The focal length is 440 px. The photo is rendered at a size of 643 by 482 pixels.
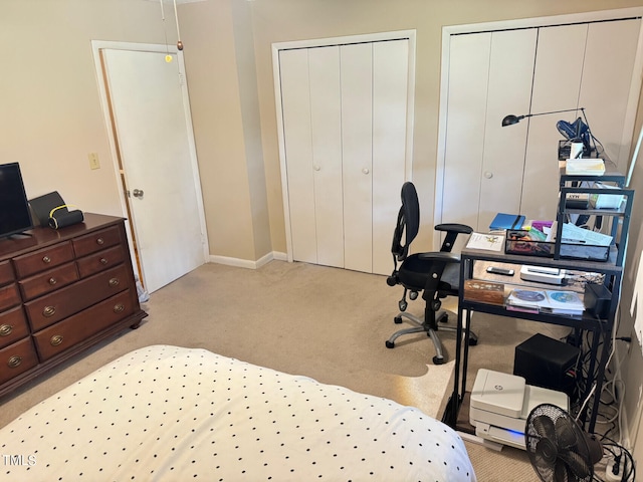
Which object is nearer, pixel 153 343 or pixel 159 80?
pixel 153 343

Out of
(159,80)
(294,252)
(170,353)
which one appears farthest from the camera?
(294,252)

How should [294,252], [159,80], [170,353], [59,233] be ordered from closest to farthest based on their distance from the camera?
[170,353]
[59,233]
[159,80]
[294,252]

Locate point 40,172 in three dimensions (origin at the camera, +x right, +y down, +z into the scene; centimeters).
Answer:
(-186, -46, 293)

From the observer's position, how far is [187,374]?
1.53 m

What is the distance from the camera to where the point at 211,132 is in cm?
400

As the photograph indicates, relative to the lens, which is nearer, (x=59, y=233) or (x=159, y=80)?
(x=59, y=233)

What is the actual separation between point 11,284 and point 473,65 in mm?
3229

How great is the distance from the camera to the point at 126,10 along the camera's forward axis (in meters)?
3.34

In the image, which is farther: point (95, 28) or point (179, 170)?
point (179, 170)

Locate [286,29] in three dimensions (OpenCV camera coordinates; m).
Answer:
(-0.29, -1.76, 3.68)

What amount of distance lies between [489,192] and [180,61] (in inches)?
111

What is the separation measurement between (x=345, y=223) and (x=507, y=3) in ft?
6.68

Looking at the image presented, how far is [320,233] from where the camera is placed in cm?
412

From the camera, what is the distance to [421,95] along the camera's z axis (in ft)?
11.0

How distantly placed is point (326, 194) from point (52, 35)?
230 cm

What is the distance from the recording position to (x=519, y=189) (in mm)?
3230

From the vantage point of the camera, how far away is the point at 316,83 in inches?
146

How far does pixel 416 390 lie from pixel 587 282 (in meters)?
1.04

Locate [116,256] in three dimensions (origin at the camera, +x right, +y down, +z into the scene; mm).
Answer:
(-1396, 106, 3002)

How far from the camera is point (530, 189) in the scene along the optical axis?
10.5 feet

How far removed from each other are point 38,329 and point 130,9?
7.98ft

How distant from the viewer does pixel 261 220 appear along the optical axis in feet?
13.9
